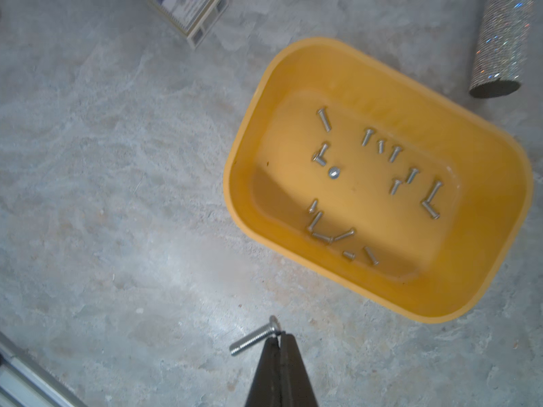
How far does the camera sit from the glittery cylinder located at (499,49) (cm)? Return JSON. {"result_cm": 21.7}
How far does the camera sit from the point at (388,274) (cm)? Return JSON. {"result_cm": 25.5}
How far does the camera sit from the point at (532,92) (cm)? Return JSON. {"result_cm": 24.5}
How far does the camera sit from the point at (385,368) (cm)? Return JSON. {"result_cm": 26.1}
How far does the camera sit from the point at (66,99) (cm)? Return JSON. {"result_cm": 26.9}
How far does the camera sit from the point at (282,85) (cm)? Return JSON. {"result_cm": 23.3}
